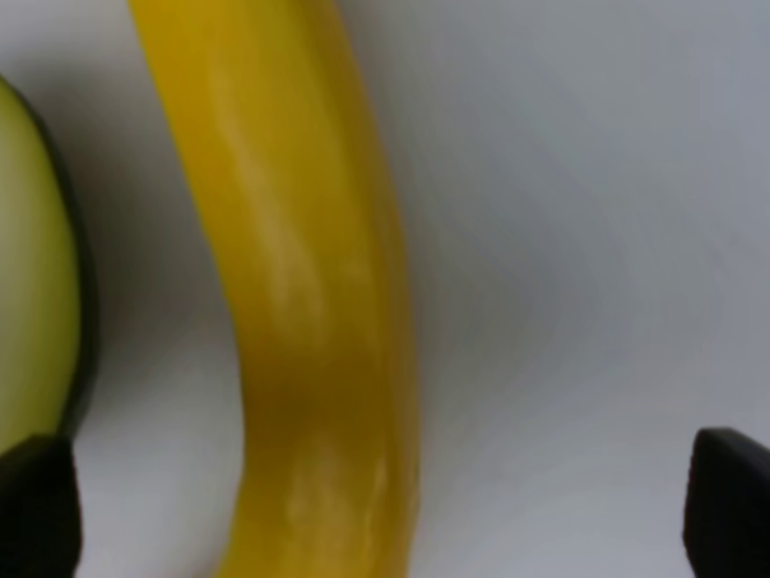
In this photo, which edge of the curved yellow banana near column 250, row 58 faces toward the halved avocado near column 23, row 268: right or left?
left
Moving a pointer rightward across the image, is the curved yellow banana near column 250, row 58 reached after the halved avocado near column 23, row 268?
yes
A scan reads the image's pixels row by row starting from the bottom. Which does it reach first, the curved yellow banana near column 250, row 58 or the halved avocado near column 23, row 268?
the halved avocado
If the items were numbered upward starting from the bottom of the picture, which of the curved yellow banana near column 250, row 58 or the halved avocado near column 23, row 268 gets the larger number?
the curved yellow banana
